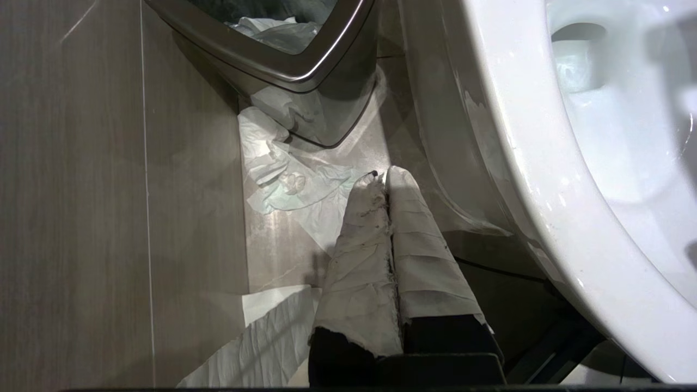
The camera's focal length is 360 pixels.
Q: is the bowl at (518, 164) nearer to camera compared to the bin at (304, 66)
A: yes
